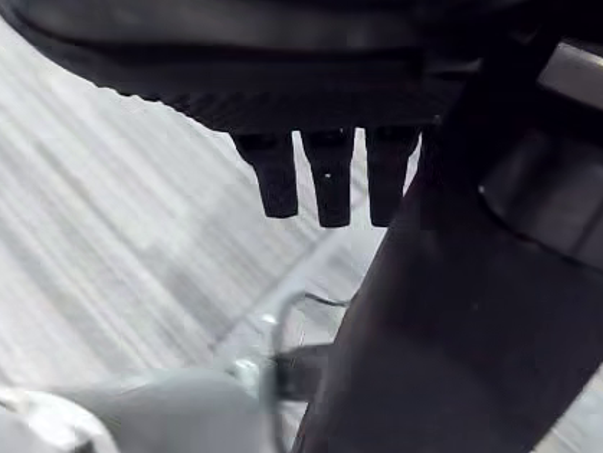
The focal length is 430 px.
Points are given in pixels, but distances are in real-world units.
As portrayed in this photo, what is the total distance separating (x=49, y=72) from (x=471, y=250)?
90.7 cm

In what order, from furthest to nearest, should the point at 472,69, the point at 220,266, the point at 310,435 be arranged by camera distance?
the point at 220,266
the point at 310,435
the point at 472,69

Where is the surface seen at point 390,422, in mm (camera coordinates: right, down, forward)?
(16, 36, 79)

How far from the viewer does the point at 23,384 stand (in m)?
0.70

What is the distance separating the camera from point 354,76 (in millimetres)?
65

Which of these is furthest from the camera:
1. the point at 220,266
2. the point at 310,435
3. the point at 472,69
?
the point at 220,266

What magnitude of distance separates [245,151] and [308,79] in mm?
61

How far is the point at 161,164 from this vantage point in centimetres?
73.2

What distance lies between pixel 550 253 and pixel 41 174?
0.84m

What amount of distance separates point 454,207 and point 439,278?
0.01m

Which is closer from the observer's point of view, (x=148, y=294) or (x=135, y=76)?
(x=135, y=76)

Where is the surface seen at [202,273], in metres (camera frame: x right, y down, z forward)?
(-0.144, 0.071, 0.683)

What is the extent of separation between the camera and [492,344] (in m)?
0.06

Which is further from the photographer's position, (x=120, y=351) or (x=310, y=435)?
(x=120, y=351)

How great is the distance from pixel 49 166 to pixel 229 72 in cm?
80.2

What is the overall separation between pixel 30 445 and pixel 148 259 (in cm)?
51.2

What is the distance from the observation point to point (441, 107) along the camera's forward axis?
0.07 metres

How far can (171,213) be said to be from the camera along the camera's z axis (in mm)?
711

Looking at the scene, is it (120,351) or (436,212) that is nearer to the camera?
(436,212)

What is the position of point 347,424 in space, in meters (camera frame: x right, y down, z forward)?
(0.009, 0.039, 0.085)

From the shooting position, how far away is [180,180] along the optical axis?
2.363ft

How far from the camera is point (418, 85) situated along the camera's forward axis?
0.07m

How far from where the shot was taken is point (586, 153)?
0.05 m
